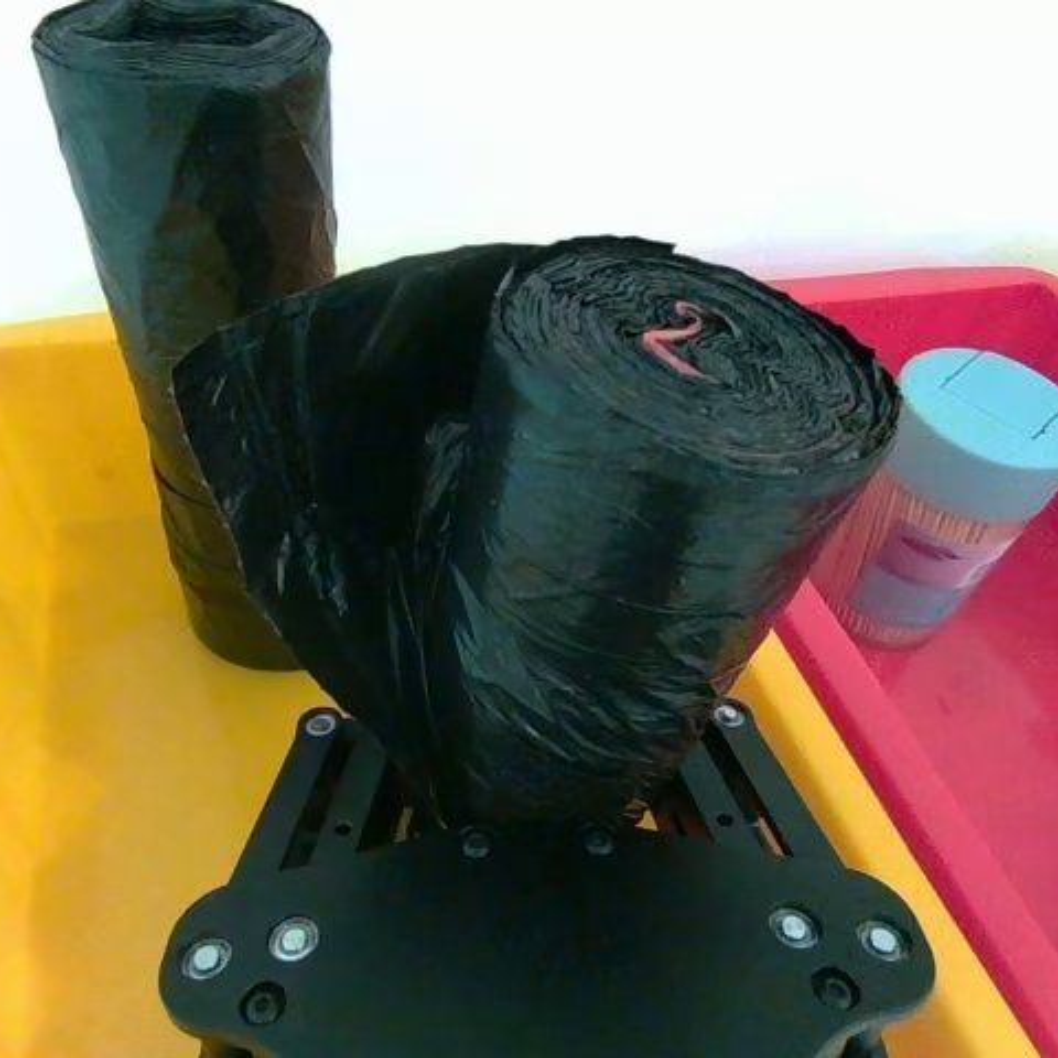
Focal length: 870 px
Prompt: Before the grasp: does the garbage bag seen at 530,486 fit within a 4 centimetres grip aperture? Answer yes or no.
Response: No.

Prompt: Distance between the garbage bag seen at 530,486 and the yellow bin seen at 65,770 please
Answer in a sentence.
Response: The garbage bag seen at 530,486 and the yellow bin seen at 65,770 sit about 19 centimetres from each other.

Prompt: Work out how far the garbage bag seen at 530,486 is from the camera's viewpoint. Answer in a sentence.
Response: The z-distance from the camera to the garbage bag seen at 530,486 is 8 centimetres.

